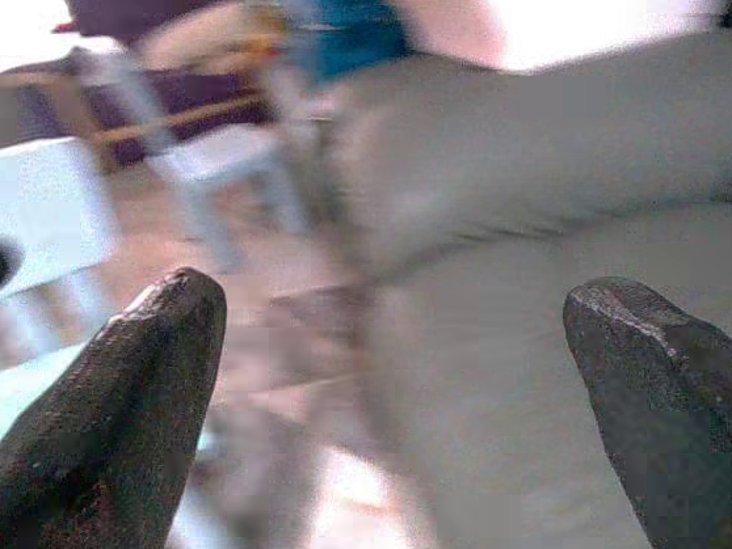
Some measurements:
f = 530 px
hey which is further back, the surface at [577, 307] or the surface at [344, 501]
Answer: the surface at [344, 501]
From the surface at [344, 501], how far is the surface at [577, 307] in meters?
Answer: 0.96 meters
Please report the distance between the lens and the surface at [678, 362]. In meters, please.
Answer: 0.07 meters
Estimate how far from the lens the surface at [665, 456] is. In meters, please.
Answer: 0.08 meters
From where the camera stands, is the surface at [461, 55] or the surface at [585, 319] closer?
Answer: the surface at [585, 319]
